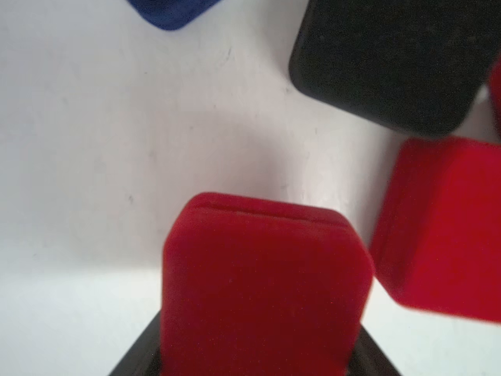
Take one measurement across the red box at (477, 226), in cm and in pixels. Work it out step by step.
Physical size ~ 5.9 cm
Edge pixels: (456, 315), (498, 145)
Size in pixels = sqrt((498 - 456)**2 + (315 - 145)**2) = 175 px
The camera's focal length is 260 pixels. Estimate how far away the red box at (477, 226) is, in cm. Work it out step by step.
Depth = focal length * physical size / size in pixels = 260 * 5.9 / 175 = 8.8 cm
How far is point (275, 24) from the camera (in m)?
0.09
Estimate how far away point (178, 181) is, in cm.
10.8
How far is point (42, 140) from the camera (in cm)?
10.5
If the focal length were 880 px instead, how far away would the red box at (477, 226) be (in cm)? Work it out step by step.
Depth = focal length * physical size / size in pixels = 880 * 5.9 / 175 = 29.7 cm
